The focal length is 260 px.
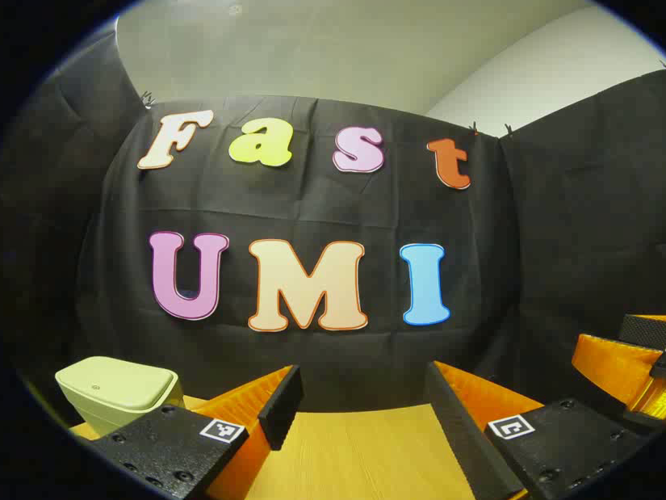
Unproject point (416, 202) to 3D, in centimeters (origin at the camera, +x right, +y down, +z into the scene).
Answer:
(27.8, -18.4, 82.3)

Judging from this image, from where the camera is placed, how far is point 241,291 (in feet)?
2.34

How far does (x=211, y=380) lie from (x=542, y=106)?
183.1 centimetres

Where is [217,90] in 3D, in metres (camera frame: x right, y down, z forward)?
(-1.146, -1.679, 1.802)

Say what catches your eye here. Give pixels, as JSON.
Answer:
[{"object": "closed pale bin", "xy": [119, 390]}, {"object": "wooden bench", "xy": [365, 455]}]

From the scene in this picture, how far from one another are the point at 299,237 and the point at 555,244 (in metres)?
0.85

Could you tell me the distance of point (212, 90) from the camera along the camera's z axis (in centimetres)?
179.3

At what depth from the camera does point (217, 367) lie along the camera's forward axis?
66.2 centimetres

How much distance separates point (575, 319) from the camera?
51.8 centimetres

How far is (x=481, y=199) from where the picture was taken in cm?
79.7

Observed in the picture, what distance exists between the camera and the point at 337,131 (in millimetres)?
869

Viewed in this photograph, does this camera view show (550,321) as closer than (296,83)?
Yes

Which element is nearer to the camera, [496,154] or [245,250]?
[245,250]

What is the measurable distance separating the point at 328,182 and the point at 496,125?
1081 millimetres

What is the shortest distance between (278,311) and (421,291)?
43.1 centimetres

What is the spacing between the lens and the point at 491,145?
844mm

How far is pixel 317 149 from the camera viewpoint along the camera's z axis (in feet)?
2.78

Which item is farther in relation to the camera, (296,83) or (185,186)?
(296,83)
